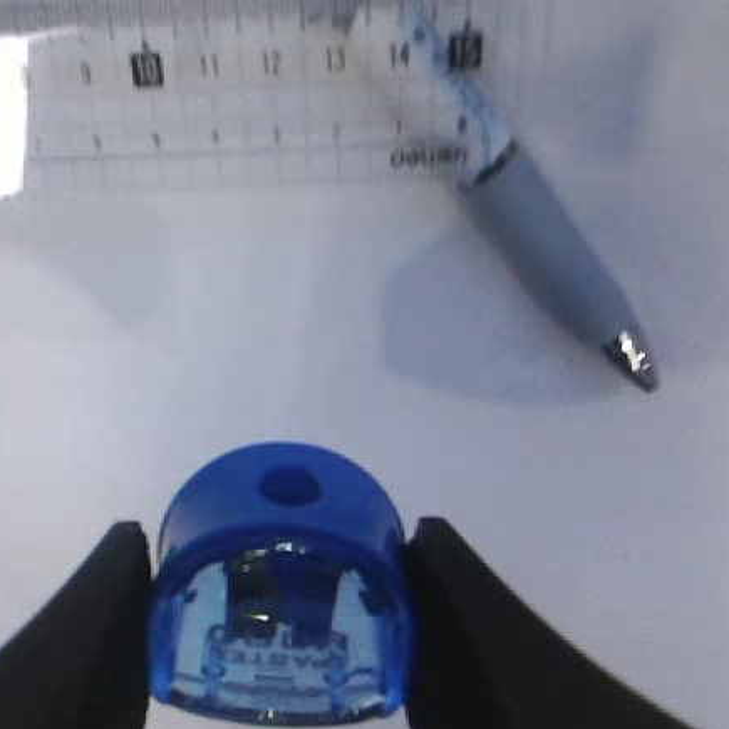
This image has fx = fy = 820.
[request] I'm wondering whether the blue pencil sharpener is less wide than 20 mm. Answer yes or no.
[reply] no
